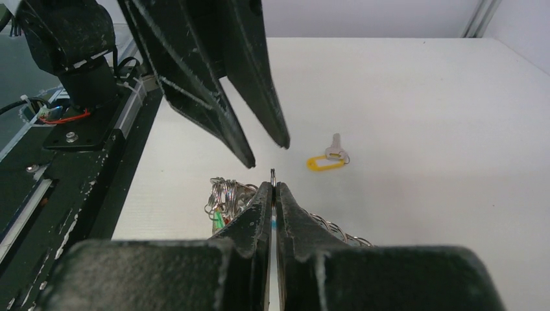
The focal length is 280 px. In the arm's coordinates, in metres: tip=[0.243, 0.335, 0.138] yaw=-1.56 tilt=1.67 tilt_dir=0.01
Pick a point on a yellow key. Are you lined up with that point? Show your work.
Yellow key: pixel (326, 162)
Spot straight below the gripper: (274, 283)
Error right in the image ~ 0.066 m
Error up in the image ~ 0.145 m
Image right, in the arm's axes = (cos(yaw), sin(yaw)) = (cos(-1.56), sin(-1.56)) = (0.011, -1.000)
Image up, in the arm's axes = (-sin(yaw), cos(yaw)) = (1.000, 0.011)
Move = error right * image right + error up * image up = 0.066 * (0.011, -1.000) + 0.145 * (1.000, 0.011) = (0.146, -0.064) m
New position = tip + move = (0.243, 0.335) + (0.146, -0.064) = (0.389, 0.271) m
Distance to move = sqrt(0.146**2 + (-0.064)**2) = 0.159 m
Lined up (within 0.02 m)? 0.159 >= 0.02, so no
